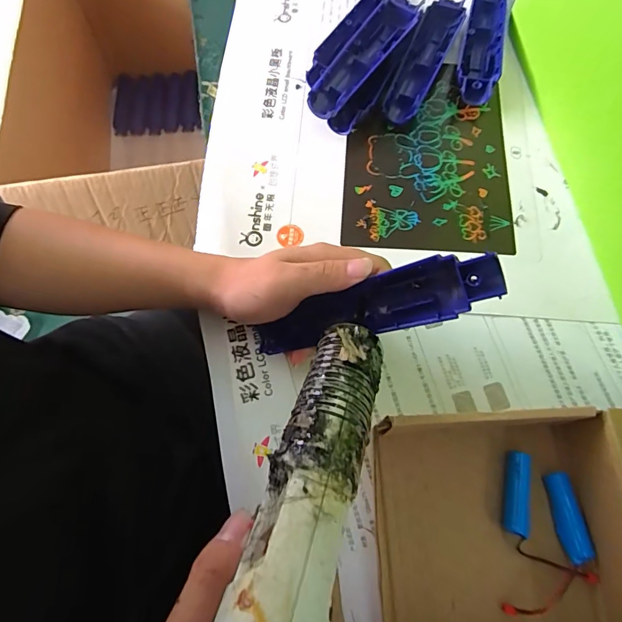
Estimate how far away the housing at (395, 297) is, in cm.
27.6
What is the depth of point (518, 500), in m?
0.282
